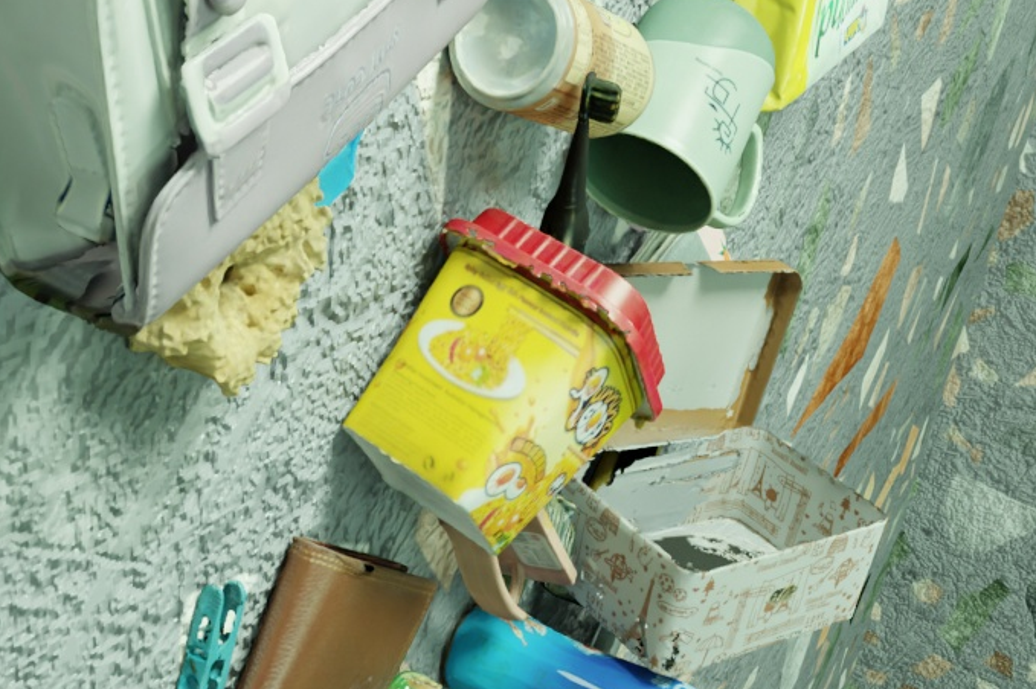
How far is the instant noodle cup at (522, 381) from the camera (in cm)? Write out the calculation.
Edges: (588, 257), (441, 521)
Actual size: about 14.3 cm
Size in pixels = sqrt((588 - 441)^2 + (521 - 257)^2) = 302 px
Focal length: about 1400 px
Distance = focal length * actual size / size in pixels = 1400 * 14.3 / 302 = 66.3 cm
